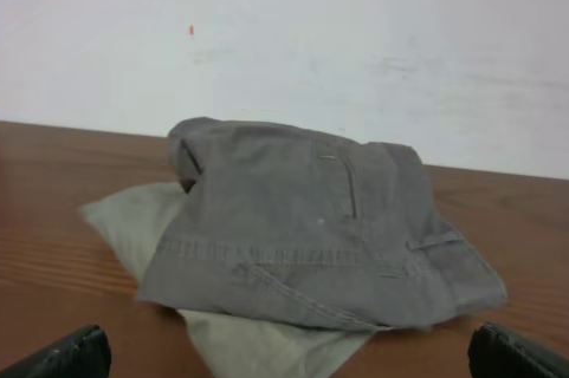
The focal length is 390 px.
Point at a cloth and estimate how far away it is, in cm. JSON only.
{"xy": [308, 242], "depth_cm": 25.7}
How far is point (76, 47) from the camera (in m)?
0.559
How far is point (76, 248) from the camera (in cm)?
37.3
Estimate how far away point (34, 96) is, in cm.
60.2
